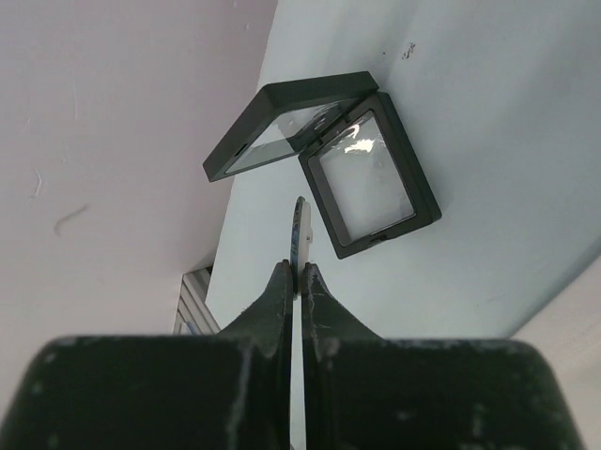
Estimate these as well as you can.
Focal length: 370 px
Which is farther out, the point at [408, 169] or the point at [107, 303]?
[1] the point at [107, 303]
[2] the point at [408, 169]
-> [1] the point at [107, 303]
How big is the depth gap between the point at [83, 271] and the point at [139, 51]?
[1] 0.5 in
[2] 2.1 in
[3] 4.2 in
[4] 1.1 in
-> [3] 4.2 in
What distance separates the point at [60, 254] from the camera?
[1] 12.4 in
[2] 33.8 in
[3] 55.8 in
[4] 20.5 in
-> [1] 12.4 in
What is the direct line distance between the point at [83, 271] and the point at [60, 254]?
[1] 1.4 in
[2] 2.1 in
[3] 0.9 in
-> [1] 1.4 in
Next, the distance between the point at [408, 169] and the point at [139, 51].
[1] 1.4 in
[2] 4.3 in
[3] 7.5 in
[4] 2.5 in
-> [3] 7.5 in
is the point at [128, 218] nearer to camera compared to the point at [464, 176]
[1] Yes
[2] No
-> [2] No
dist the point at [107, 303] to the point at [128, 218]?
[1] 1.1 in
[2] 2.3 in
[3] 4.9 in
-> [3] 4.9 in
